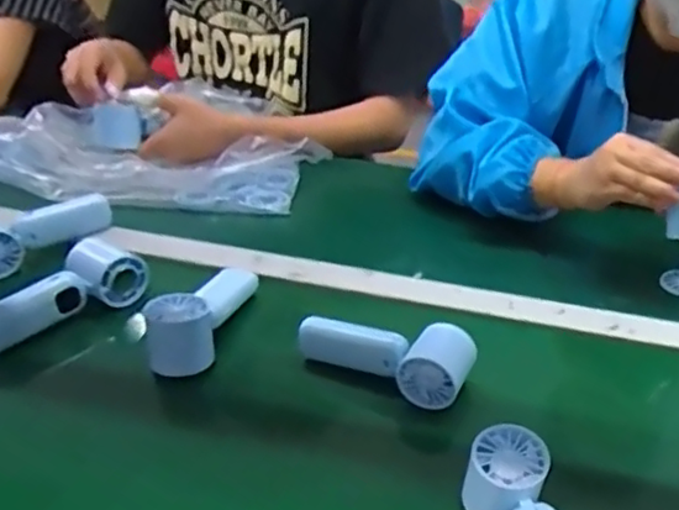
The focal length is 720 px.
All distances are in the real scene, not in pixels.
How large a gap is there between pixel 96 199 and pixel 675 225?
1.990ft

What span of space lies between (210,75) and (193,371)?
0.654m

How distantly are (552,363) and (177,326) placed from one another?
51.1cm

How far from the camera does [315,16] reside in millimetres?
1081

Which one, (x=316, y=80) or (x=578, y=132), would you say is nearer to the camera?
(x=578, y=132)

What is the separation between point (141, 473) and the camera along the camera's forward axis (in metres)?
0.843

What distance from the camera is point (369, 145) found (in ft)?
3.554

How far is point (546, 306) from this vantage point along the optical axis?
69.1 centimetres

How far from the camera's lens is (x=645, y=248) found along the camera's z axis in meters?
0.799

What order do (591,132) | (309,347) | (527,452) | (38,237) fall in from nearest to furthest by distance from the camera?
(527,452)
(309,347)
(38,237)
(591,132)

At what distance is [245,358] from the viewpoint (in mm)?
798

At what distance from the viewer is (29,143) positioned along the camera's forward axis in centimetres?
94.4

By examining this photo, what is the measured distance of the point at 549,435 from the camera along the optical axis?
93.4 centimetres

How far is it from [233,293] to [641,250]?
457mm

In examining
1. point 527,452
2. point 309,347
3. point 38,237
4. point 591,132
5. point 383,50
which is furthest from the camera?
point 383,50

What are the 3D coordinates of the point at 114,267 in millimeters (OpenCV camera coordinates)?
(-204, 14, 718)

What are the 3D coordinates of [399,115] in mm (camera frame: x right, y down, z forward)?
(91, -201, 1080)

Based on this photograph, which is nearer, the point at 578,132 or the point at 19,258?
the point at 19,258

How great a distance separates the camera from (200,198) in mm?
917

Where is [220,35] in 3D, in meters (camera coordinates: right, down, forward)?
(-0.167, -0.319, 1.148)

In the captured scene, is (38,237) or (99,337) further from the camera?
(38,237)

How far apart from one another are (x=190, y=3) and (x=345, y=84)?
0.250 meters

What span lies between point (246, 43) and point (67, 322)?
58.4 centimetres
